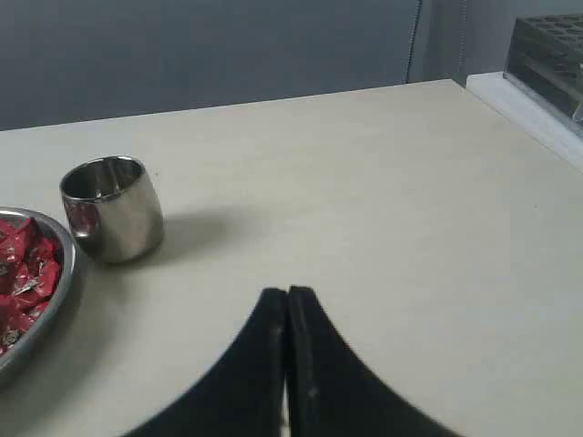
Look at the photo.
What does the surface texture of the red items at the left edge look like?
They look crinkled and shiny, like wrappers.
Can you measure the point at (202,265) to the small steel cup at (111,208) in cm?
They're about 9 cm apart.
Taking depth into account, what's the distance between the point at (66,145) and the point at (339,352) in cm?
The distance is about 58 cm.
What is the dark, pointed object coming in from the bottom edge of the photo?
It appears to be the fingers of the gripper that carries the camera.
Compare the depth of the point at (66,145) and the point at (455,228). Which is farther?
The point at (66,145) is the farther one.
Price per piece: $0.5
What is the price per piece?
The price per piece is $0.5.
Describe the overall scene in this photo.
A pale table stands against a dark grey backdrop, with most of its surface empty. On the left are a shiny metal cup and part of a round metal dish holding red wrapped items. Dark gripper fingers reach in from the bottom edge, and a grey object is partly visible in the top right corner.
